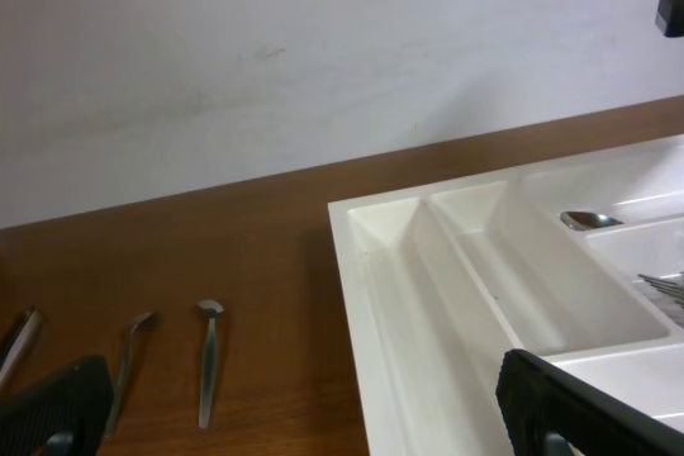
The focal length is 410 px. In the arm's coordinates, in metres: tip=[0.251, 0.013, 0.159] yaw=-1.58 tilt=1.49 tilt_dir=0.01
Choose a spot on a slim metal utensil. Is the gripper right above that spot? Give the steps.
Slim metal utensil: pixel (209, 304)
Spot straight below the gripper: below the picture
Gap right in the picture ≈ -0.127 m
Gap up in the picture ≈ 0.236 m
Picture right, in the arm's axes = (cos(yaw), sin(yaw)) = (cos(-1.58), sin(-1.58)) = (-0.009, -1.000)
Picture up, in the arm's axes = (-sin(yaw), cos(yaw)) = (1.000, -0.009)
Move = gap right * picture right + gap up * picture up = -0.127 * (-0.009, -1.000) + 0.236 * (1.000, -0.009) = (0.237, 0.125) m
New position = tip + move = (0.251, 0.013) + (0.237, 0.125) = (0.488, 0.138) m
Distance to move = sqrt(0.237^2 + 0.125^2) = 0.268 m
Lined up (within 0.02 m)? 0.268 >= 0.02, so no
